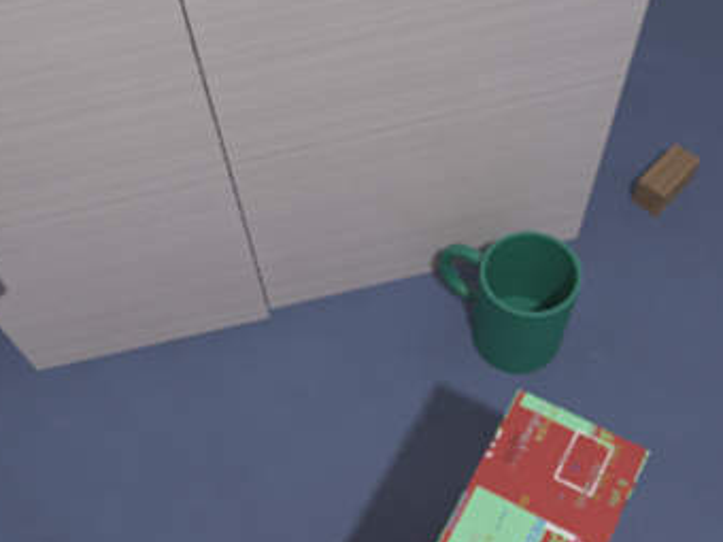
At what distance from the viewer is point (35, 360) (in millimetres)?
664

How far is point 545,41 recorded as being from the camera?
1.722 ft

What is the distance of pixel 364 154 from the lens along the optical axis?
0.569m

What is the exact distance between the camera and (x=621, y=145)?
76.8 centimetres

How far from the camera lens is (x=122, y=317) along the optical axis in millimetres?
643

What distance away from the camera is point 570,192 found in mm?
664
